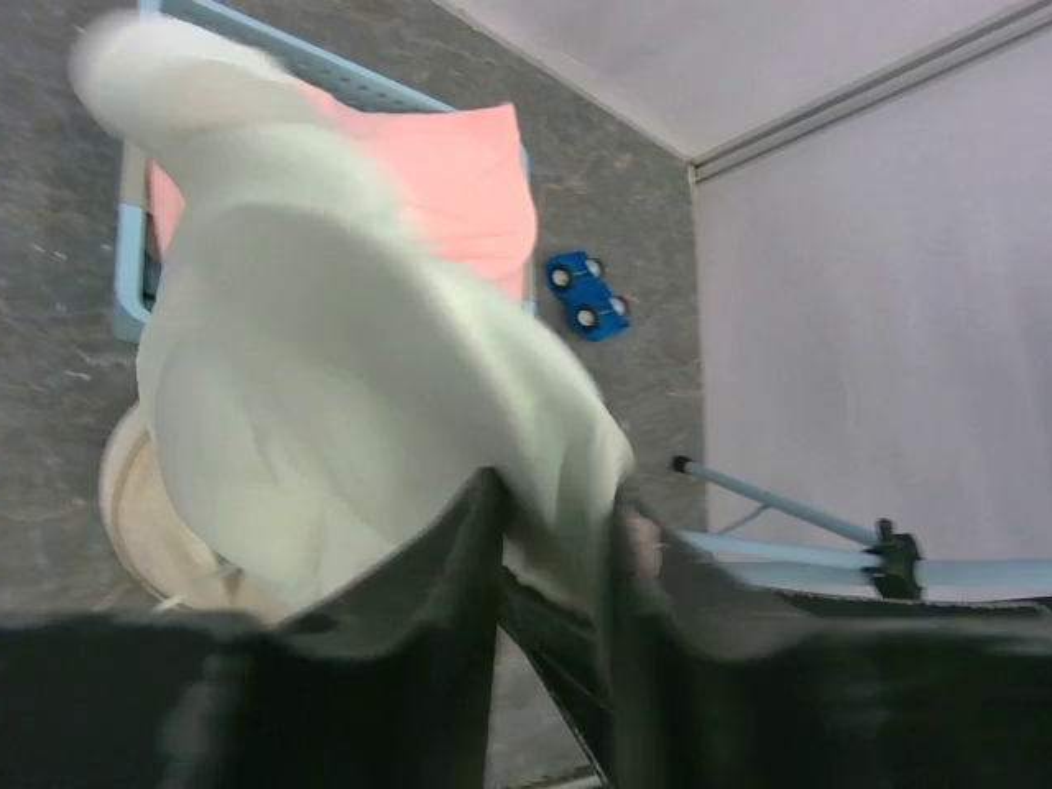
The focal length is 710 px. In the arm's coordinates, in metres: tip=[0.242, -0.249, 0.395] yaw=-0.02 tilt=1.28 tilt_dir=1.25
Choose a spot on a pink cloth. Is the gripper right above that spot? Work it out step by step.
Pink cloth: pixel (447, 152)
Where the gripper would land: (124, 553)
Gap right in the image ≈ 0.169 m
Gap up in the image ≈ 0.302 m
Image right, in the arm's axes = (cos(yaw), sin(yaw)) = (cos(-0.02), sin(-0.02)) = (1.000, -0.020)
Image up, in the arm's axes = (-sin(yaw), cos(yaw)) = (0.020, 1.000)
Move = gap right * image right + gap up * image up = 0.169 * (1.000, -0.020) + 0.302 * (0.020, 1.000) = (0.175, 0.299) m
Target = tip + move = (0.242, -0.249) + (0.175, 0.299) = (0.417, 0.050) m
Length of the move = sqrt(0.175^2 + 0.299^2) = 0.346 m
Lined up (within 0.02 m)? 0.346 >= 0.02, so no
